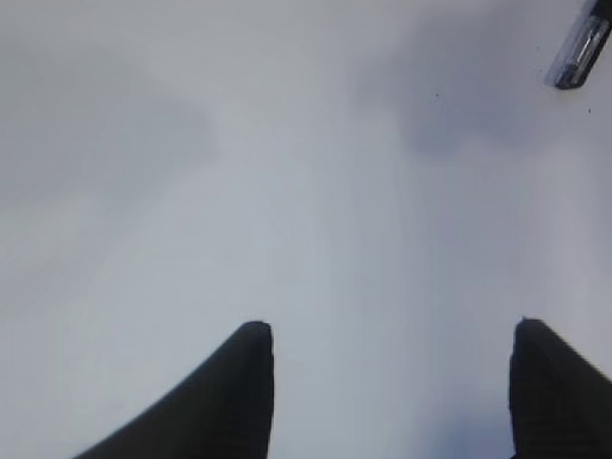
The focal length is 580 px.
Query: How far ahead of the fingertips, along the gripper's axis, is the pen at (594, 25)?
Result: 19.6cm
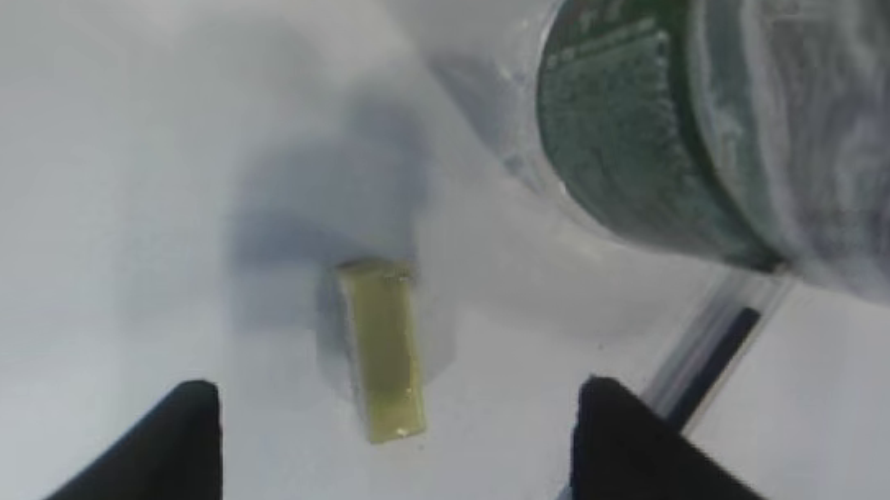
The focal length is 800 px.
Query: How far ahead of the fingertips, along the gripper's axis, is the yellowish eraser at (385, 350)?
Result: 3.0cm
